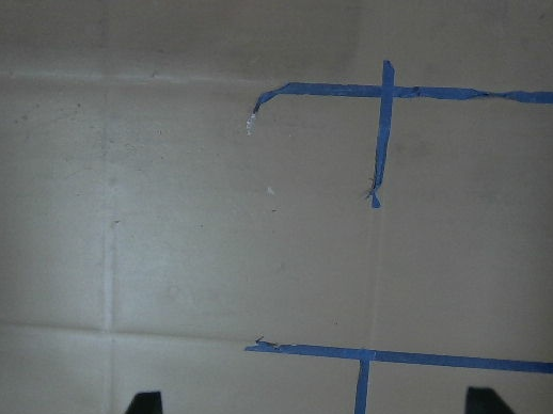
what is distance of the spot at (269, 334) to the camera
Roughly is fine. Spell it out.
Forty-seven centimetres
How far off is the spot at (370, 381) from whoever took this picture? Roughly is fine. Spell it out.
Forty-six centimetres
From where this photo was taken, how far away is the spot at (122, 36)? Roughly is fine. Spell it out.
Forty-five centimetres
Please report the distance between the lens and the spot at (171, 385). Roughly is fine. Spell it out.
Forty-eight centimetres
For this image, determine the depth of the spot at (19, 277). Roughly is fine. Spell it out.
Forty-eight centimetres
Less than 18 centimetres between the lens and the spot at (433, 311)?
No
